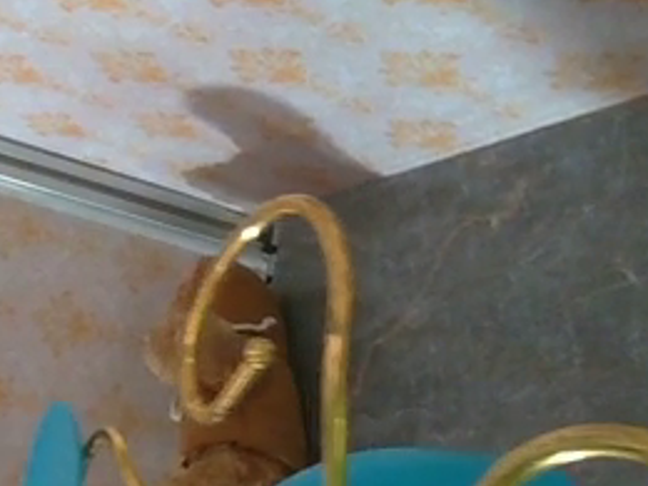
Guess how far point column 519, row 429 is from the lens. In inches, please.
22.9
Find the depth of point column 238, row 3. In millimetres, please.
540
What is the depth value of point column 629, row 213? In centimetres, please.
56.3
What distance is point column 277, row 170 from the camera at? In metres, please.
0.791
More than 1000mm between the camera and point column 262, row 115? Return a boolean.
False
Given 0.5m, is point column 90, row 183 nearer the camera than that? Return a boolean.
False
